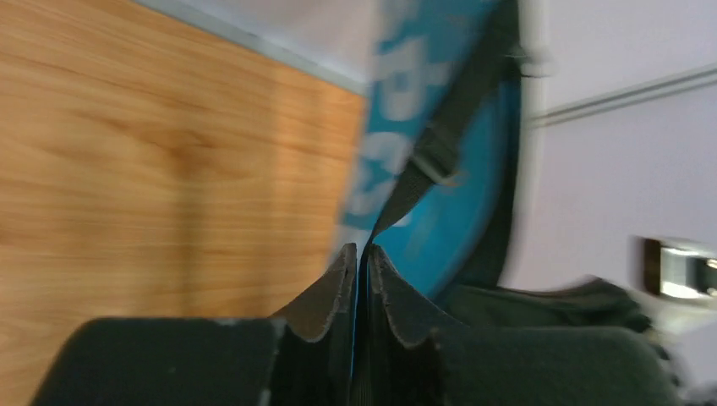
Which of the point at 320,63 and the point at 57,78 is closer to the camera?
the point at 57,78

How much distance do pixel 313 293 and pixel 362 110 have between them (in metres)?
0.57

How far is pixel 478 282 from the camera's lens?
0.26 m

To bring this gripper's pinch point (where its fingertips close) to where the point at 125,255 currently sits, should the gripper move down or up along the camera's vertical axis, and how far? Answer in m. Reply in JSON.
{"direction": "down", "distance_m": 0.029}

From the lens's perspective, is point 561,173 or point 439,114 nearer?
point 439,114

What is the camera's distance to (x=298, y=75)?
534mm

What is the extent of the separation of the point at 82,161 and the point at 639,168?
889mm

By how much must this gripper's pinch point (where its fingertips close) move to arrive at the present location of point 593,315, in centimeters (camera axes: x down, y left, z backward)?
(5.3, -14.9, -8.5)

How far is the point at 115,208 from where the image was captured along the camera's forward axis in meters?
0.34

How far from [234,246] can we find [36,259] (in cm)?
17.6

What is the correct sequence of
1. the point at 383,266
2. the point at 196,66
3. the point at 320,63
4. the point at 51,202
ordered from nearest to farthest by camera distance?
the point at 383,266 → the point at 51,202 → the point at 196,66 → the point at 320,63

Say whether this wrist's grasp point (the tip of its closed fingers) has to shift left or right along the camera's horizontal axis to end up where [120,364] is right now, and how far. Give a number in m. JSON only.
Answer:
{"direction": "left", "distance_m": 0.019}

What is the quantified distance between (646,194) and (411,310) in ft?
2.71

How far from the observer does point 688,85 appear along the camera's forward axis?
2.191ft

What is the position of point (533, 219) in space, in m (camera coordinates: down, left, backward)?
(0.030, -0.392, -0.846)

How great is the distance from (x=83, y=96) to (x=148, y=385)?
1.350ft

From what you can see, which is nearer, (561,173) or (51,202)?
(51,202)

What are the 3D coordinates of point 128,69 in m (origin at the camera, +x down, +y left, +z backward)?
(-0.139, 0.241, -0.369)

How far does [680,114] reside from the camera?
676 mm

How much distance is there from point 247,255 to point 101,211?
0.16 metres

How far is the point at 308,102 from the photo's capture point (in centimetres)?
54.2

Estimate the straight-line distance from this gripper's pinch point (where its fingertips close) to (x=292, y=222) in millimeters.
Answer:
360

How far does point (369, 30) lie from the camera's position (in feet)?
1.65

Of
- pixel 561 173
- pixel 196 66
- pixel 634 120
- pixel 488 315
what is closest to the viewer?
pixel 488 315

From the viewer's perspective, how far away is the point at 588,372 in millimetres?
30

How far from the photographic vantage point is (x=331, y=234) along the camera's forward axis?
54.4 centimetres

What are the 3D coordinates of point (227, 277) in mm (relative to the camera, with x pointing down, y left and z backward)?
(82, 158, -419)
